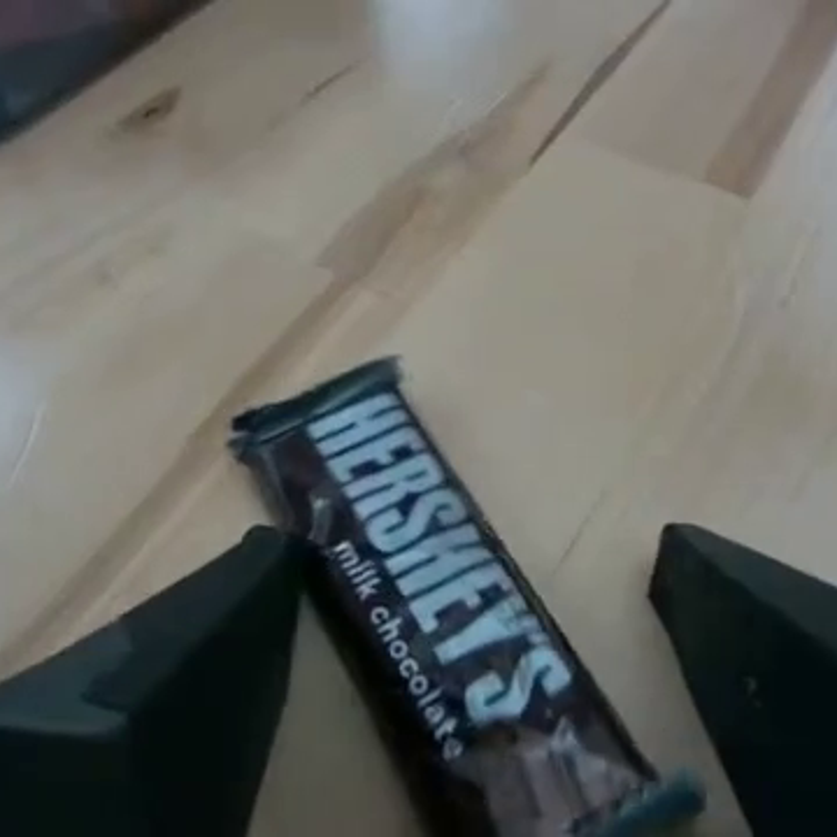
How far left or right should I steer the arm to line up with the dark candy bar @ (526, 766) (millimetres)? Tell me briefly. 2 millimetres to the right, roughly.
